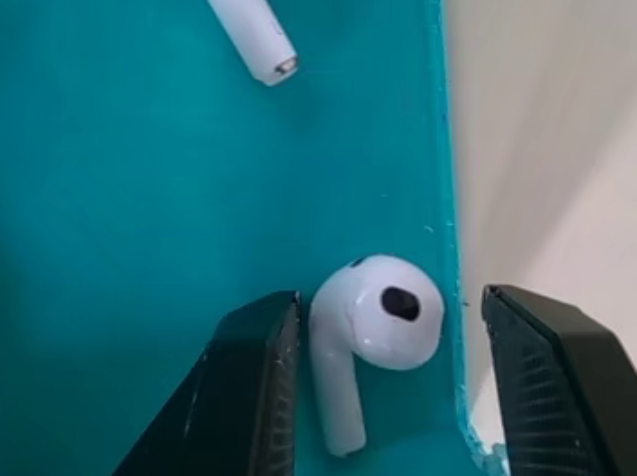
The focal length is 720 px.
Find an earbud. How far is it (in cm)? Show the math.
Position in the image: (378, 311)
Endpoints: (316, 400), (418, 267)
Apparent size = √((418 - 316)² + (400 - 267)²) = 168 px
True size ≈ 2.5 cm
Distance from the camera = focal length × true size / apparent size = 720 × 2.5 / 168 = 10.7 cm
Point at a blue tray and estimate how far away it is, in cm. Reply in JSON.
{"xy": [46, 175], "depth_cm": 9.7}
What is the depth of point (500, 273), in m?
0.113
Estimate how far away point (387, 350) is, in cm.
10.2
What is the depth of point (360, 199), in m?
0.106
